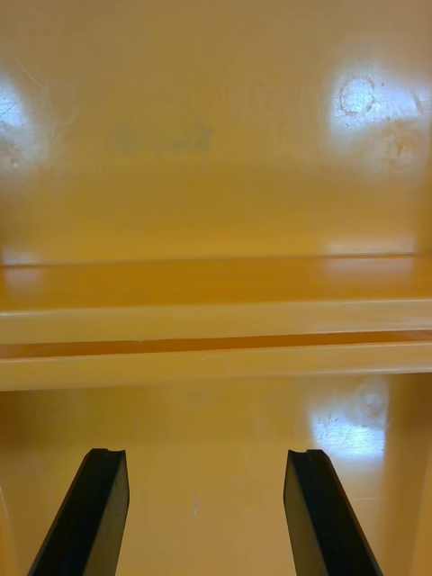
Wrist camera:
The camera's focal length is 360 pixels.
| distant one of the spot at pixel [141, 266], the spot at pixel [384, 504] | The spot at pixel [384, 504] |
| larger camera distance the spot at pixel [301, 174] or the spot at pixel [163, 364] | The spot at pixel [301, 174] |
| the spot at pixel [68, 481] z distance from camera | 0.25 meters |
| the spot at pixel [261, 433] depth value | 0.24 meters |
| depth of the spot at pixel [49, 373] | 0.15 meters |
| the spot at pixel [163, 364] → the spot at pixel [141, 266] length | 0.07 meters |
